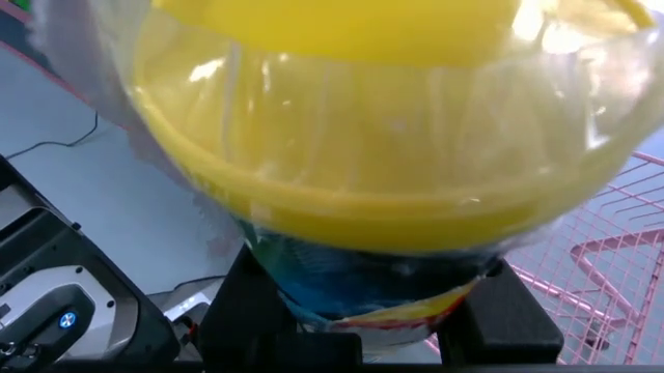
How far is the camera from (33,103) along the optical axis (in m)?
1.535

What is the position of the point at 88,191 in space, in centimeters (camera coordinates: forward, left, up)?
(136.2, 95.8, -1.8)

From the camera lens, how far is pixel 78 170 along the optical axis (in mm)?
1401

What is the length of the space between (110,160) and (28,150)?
377 millimetres

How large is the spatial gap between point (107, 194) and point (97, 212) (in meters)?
0.080

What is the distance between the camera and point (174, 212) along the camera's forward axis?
4.196ft

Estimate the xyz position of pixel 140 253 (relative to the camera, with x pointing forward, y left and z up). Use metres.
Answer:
(1.231, 0.678, -0.242)

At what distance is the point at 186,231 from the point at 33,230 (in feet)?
2.865

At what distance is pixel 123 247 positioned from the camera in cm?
124.9

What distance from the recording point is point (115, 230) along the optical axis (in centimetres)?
128.2

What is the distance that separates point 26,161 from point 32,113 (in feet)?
0.773

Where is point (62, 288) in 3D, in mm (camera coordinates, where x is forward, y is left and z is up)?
(371, 289, -111)

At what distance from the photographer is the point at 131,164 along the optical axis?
1.389 metres

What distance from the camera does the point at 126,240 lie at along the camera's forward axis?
4.129 ft

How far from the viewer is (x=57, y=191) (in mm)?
1371

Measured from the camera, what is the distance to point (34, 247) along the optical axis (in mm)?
394

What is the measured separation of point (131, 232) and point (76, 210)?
0.266 m
